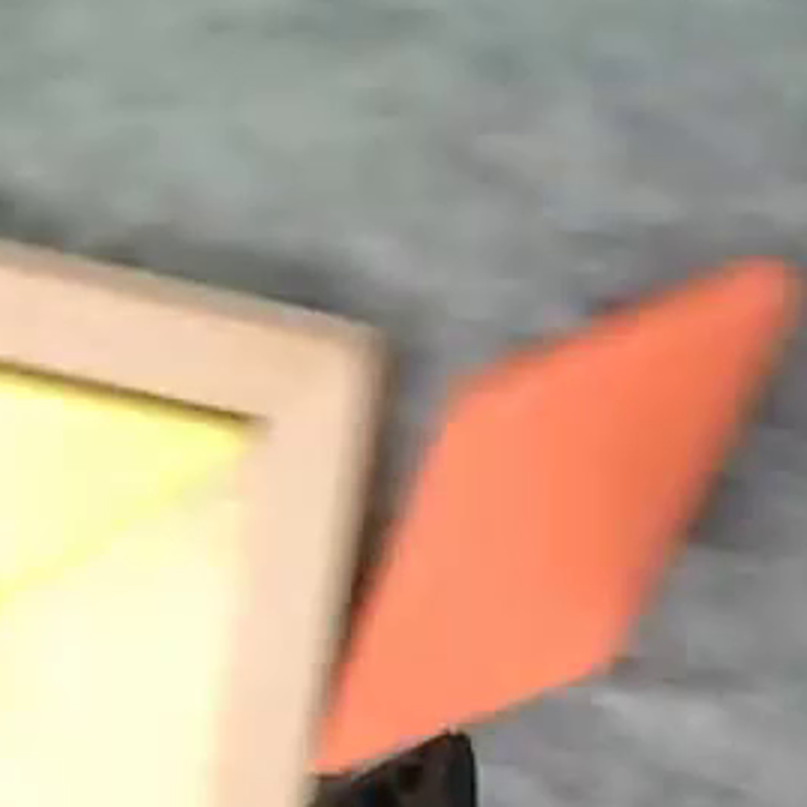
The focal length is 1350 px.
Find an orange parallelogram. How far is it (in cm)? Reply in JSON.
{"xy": [562, 511], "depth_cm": 13.9}
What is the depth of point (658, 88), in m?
0.13
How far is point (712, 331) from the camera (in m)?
0.13
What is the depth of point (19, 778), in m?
0.16
